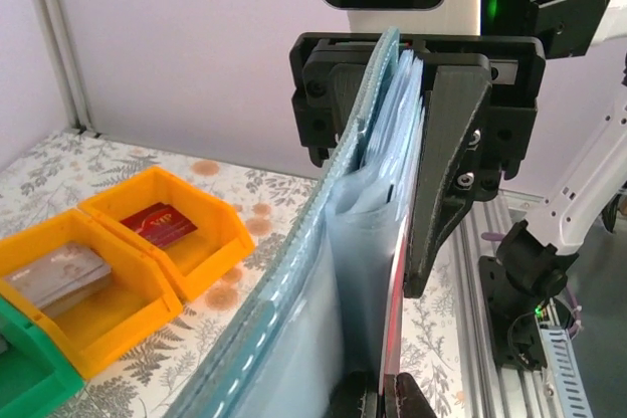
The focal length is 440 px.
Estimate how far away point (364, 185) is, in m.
0.076
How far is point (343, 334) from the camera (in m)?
0.087
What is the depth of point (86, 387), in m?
0.448
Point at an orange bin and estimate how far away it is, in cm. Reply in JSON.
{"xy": [225, 231], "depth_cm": 58.7}
